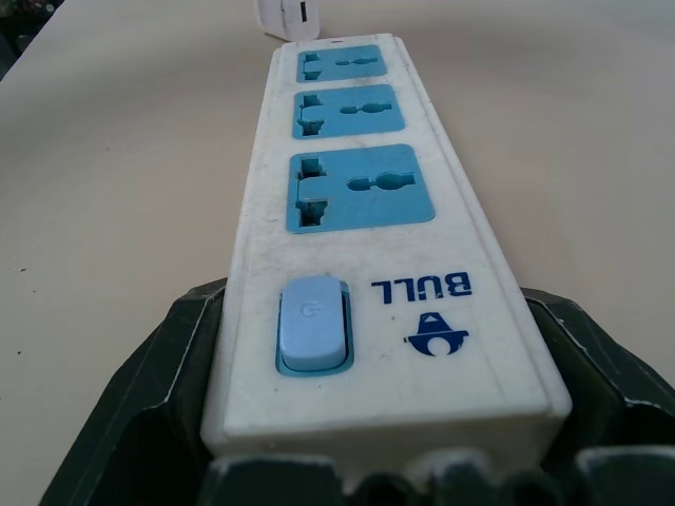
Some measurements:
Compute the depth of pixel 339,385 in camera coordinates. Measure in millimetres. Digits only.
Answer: 63
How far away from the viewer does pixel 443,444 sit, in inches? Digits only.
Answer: 2.5
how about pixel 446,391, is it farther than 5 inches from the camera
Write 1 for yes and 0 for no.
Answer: 0
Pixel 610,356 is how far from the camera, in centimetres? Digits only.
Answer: 6.2
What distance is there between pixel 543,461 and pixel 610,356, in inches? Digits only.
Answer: 0.8
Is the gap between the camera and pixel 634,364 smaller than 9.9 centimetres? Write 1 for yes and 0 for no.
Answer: 1
